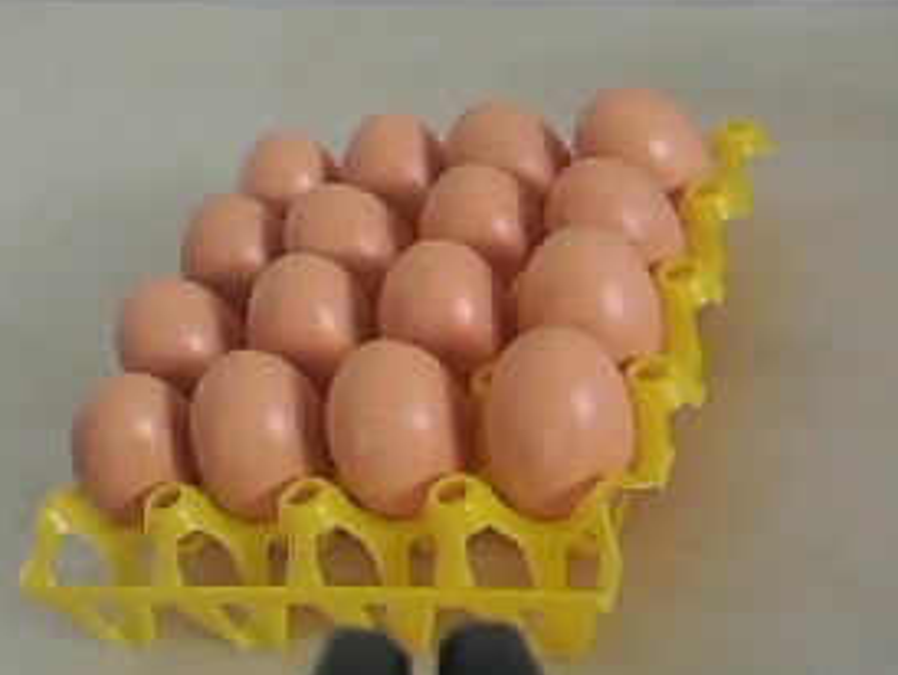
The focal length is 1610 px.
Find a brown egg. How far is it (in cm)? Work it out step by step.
Location: (558, 417)
Edges: (558, 329), (558, 516)
Size in pixels = 516 - 329 = 187 px
Real size ~ 5.4 cm
Depth = focal length * real size / size in pixels = 1610 * 5.4 / 187 = 46.5 cm
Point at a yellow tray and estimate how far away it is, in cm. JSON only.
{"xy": [237, 575], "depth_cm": 49.6}
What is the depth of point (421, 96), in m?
0.789
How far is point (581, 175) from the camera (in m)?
0.544
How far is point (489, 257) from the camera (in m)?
0.539
